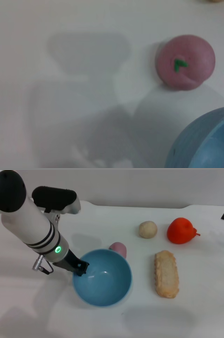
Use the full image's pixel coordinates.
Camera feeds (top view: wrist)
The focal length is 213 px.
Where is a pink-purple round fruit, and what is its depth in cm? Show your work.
Position in the image: (185, 62)
Edges: (167, 43), (204, 80)
Apparent span = √((204 - 167)² + (80 - 43)²) = 52 px
Physical span ≈ 6.1 cm
Depth = focal length · physical span / apparent span = 213 · 6.1 / 52 = 25.0 cm
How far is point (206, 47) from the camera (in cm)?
23.6
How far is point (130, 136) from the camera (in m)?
0.251
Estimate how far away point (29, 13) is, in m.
0.271
